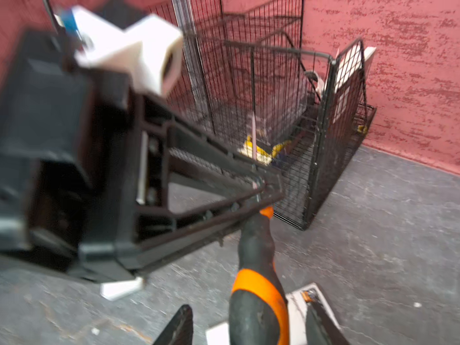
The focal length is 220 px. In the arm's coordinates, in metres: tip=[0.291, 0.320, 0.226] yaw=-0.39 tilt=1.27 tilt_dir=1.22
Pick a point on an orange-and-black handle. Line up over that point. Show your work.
Orange-and-black handle: at (258, 326)
Going straight down, the gripper lands at: (243, 317)
Gap right in the picture ≈ 0.007 m
Gap up in the picture ≈ -0.006 m
Picture right, in the arm's axes = (cos(yaw), sin(yaw)) = (cos(-0.39), sin(-0.39)) = (0.925, -0.380)
Picture up, in the arm's axes = (-sin(yaw), cos(yaw)) = (0.380, 0.925)
Move = gap right * picture right + gap up * picture up = 0.007 * (0.925, -0.380) + (-0.006) * (0.380, 0.925) = (0.004, -0.008) m
New position = tip + move = (0.291, 0.320) + (0.004, -0.008) = (0.295, 0.312) m
Length of the move = sqrt(0.004^2 + (-0.008)^2) = 0.009 m
Lined up before the move (within 0.02 m)? 0.009 < 0.02, so yes
